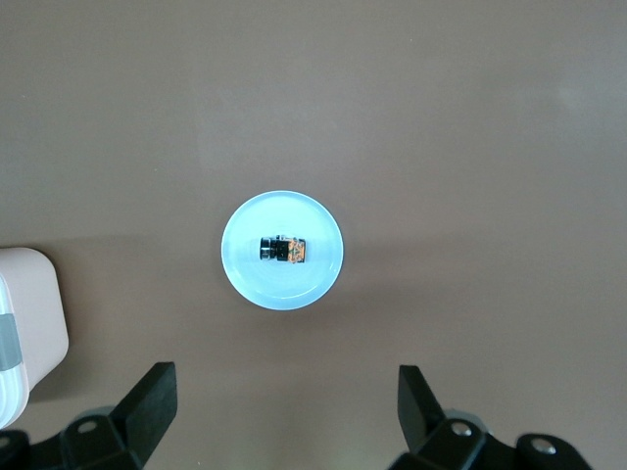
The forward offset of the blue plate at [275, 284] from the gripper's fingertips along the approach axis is 42.7cm.
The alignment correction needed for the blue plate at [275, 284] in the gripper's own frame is 4.8cm to the left and 6.5cm down.
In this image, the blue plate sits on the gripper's left.
